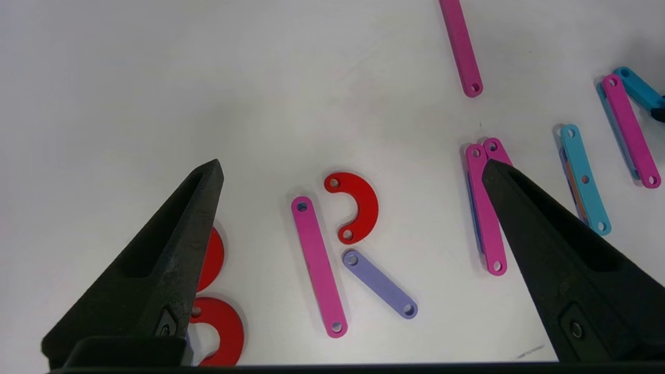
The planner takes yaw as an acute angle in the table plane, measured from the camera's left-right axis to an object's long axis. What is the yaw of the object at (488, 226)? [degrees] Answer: 81
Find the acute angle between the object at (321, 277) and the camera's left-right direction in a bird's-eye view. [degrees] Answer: 73
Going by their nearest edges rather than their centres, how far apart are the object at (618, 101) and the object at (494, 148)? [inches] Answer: 5.3
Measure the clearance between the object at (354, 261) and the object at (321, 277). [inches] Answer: 0.6
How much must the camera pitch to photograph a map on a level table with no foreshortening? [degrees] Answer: 9
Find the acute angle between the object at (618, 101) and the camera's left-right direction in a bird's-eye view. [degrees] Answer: 72
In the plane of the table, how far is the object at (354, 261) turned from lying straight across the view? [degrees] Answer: 41
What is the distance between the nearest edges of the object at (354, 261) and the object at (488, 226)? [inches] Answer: 3.0
